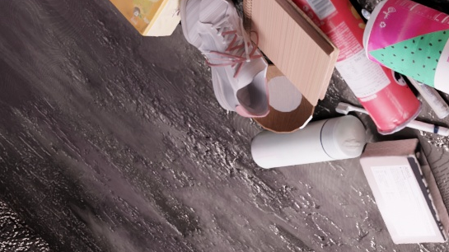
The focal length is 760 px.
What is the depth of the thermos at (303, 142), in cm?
123.6
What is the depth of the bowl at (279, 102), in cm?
120.0
